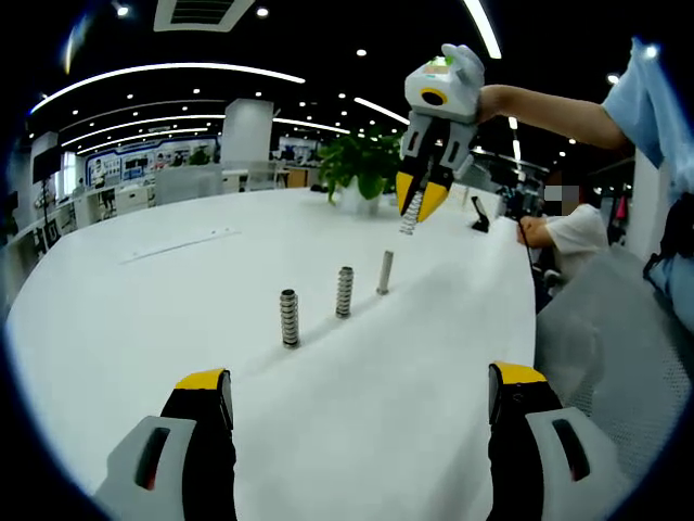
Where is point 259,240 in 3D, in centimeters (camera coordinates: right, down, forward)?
(-19.9, -4.8, 44.5)

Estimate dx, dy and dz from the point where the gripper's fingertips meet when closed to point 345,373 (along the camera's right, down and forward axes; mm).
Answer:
(-13, 37, 69)

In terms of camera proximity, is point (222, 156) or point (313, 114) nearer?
point (222, 156)

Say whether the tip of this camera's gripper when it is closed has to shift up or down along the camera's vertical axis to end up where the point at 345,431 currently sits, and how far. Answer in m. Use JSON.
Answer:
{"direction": "down", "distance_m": 0.061}

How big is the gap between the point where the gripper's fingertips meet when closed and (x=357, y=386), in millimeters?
72

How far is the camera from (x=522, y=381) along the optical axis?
0.069 meters

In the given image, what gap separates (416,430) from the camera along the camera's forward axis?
0.135m

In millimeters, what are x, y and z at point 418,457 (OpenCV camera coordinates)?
(43, 134, 113)

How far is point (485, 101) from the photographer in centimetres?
19.9

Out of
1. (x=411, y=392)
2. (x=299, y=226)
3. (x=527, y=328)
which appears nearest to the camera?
(x=411, y=392)

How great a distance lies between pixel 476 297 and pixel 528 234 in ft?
2.080

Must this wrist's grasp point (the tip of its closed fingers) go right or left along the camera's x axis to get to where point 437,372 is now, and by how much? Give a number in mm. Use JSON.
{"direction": "right", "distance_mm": 73}

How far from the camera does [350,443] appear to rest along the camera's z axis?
0.124 metres

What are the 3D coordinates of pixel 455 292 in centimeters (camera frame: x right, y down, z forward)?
(15.8, 4.5, 34.0)

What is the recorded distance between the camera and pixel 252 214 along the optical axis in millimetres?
633

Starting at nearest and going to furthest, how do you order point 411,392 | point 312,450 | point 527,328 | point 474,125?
point 312,450 → point 411,392 → point 474,125 → point 527,328

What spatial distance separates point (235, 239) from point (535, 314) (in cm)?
58.6

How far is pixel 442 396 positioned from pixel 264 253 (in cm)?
35.6

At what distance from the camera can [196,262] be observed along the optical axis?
327 mm

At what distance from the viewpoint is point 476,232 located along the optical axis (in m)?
0.777

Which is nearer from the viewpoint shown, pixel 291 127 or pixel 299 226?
pixel 299 226

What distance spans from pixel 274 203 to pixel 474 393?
0.826 meters

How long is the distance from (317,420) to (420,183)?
265 mm

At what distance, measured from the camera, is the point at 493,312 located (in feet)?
0.966

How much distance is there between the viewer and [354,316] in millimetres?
262

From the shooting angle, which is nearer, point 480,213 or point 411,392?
point 411,392

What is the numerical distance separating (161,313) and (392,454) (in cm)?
28.2
